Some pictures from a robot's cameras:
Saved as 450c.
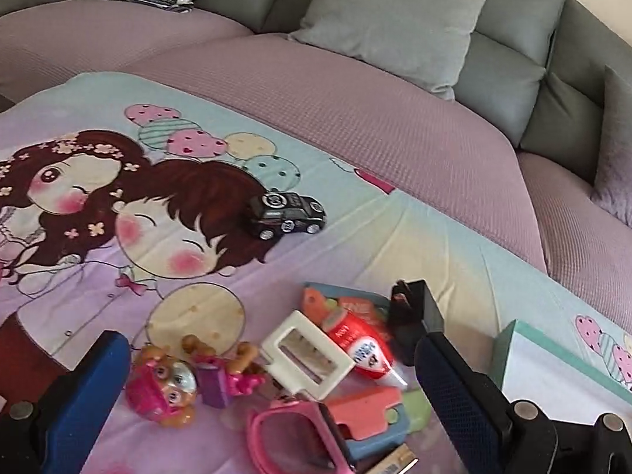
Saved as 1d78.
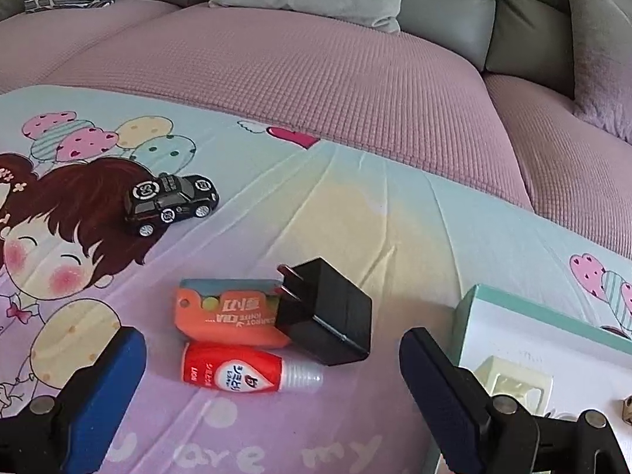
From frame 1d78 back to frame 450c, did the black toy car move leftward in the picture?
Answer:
no
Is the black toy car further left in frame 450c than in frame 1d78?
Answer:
no
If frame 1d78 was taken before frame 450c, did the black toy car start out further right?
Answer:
no
